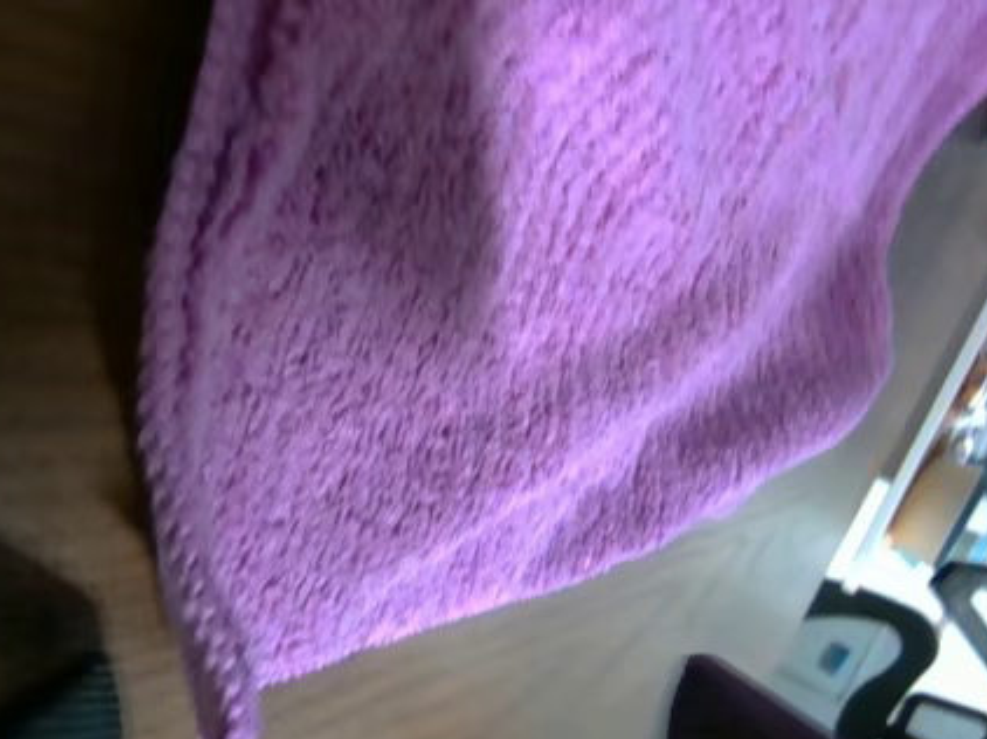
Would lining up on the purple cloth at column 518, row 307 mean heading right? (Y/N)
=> Y
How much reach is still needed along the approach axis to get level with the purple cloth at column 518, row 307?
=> 57 millimeters more.
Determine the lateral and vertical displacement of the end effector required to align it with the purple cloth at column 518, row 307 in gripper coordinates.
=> Go 24 millimeters right and 32 millimeters up.
